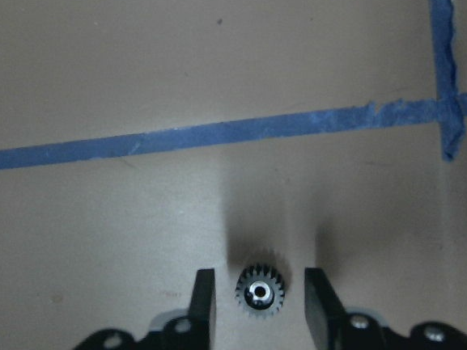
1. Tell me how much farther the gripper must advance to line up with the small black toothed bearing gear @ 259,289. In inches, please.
Looks like 0.2 in.
